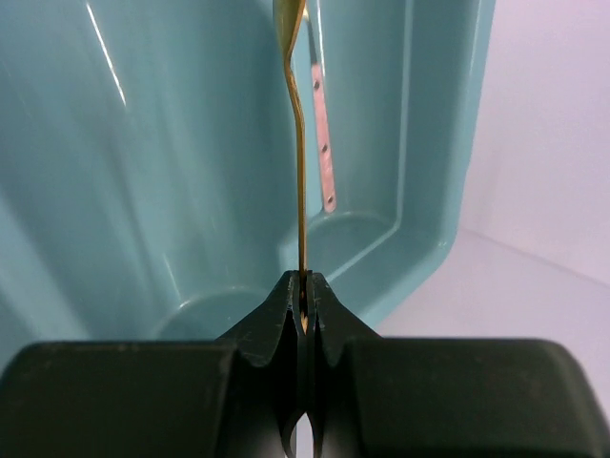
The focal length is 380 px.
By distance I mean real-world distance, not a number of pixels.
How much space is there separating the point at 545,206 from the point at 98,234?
0.391m

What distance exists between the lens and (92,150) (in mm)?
181

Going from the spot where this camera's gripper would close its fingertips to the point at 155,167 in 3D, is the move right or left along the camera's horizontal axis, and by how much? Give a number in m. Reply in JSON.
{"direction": "left", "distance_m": 0.079}

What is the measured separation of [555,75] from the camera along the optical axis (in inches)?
12.79

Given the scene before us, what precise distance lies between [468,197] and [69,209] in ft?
1.288

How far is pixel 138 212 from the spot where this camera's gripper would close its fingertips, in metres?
0.112

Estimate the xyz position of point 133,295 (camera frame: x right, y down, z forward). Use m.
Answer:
(-0.099, 0.040, 0.221)

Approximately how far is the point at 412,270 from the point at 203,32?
20.7cm

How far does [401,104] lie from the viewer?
260 mm

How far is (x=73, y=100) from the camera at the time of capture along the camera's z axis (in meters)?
0.167

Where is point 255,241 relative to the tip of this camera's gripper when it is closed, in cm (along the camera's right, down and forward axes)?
(-2.9, -1.2, 8.9)

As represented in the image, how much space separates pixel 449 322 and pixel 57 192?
29.9cm

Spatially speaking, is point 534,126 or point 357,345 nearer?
point 357,345

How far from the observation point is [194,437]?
0.029m

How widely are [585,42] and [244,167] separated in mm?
302

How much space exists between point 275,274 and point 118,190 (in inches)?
4.18

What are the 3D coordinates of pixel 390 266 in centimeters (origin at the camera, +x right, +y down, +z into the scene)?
(6.7, 3.0, 28.2)

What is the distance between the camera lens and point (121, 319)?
218mm

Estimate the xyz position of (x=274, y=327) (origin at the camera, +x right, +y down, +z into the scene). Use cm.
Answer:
(-0.6, 2.3, 8.7)

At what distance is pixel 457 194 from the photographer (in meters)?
0.275

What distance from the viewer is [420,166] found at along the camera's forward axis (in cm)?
27.5

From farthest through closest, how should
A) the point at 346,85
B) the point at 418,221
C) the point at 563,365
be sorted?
the point at 418,221, the point at 346,85, the point at 563,365

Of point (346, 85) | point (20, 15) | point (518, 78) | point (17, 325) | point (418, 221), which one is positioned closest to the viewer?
point (20, 15)

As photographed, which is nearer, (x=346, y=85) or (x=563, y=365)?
(x=563, y=365)

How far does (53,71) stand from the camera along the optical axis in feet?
0.515

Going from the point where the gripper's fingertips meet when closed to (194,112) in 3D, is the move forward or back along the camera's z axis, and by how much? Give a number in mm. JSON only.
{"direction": "forward", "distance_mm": 49}

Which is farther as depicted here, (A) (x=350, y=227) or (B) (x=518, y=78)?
(B) (x=518, y=78)
